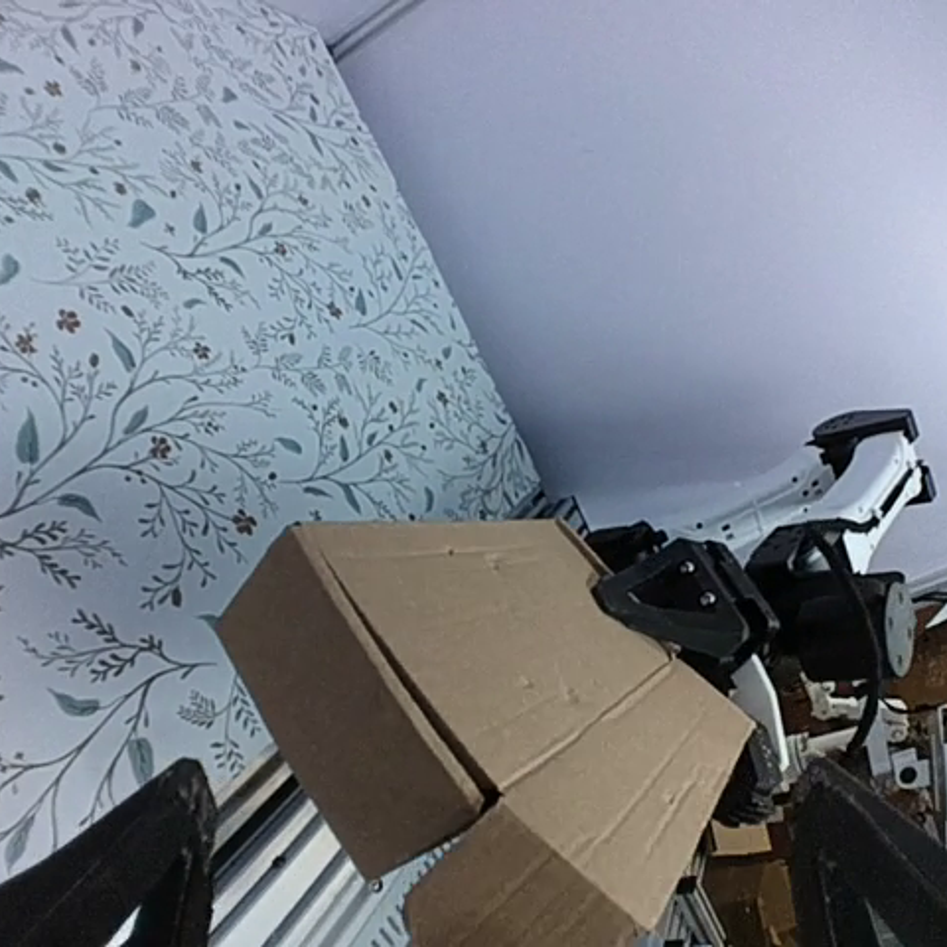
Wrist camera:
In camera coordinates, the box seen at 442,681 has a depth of 0.167 m.
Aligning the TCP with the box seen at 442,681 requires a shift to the left.
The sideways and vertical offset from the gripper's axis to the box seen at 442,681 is 0.016 m left and 0.035 m down.
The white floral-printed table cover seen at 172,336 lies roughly 0.406 m from the fingertips.
